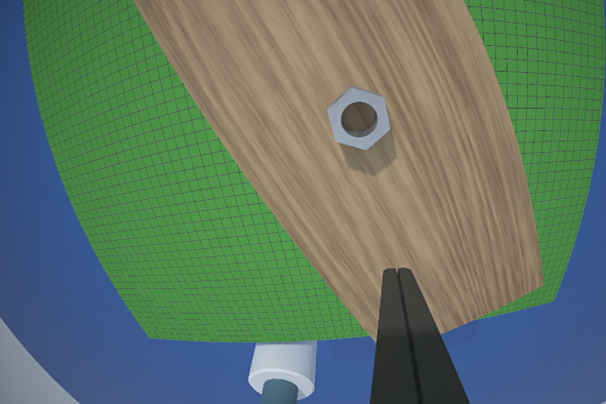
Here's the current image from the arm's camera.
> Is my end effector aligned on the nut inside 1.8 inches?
yep
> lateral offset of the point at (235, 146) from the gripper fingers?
left 4.2 inches
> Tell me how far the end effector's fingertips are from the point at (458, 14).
roughly 7.4 inches
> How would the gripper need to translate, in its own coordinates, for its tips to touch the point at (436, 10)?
right 1.7 inches; up 4.3 inches; forward 5.5 inches
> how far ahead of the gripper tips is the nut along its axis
roughly 4.7 inches
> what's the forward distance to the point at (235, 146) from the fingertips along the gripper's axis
roughly 5.2 inches
